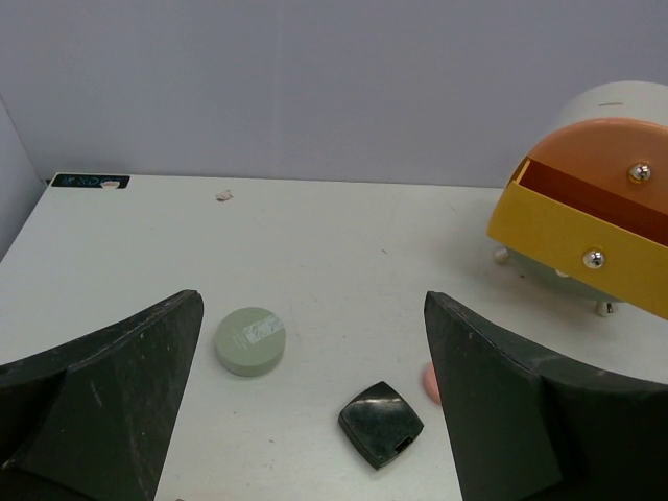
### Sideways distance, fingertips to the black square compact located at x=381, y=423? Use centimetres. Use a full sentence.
The arm's lateral step to align the jaws with the black square compact located at x=381, y=423 is 6 cm right.

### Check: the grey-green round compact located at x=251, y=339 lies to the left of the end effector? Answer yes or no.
yes

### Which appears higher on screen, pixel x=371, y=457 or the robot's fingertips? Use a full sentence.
The robot's fingertips are higher in the image.

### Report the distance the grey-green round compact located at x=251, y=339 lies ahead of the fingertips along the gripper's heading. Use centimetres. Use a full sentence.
Along the gripper's pointing direction, the grey-green round compact located at x=251, y=339 lies ahead of the fingertips by 13 cm.

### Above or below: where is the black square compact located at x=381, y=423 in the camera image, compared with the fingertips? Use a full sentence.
The black square compact located at x=381, y=423 appears below the fingertips in the camera image.

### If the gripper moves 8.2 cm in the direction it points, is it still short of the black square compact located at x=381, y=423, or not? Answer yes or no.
no

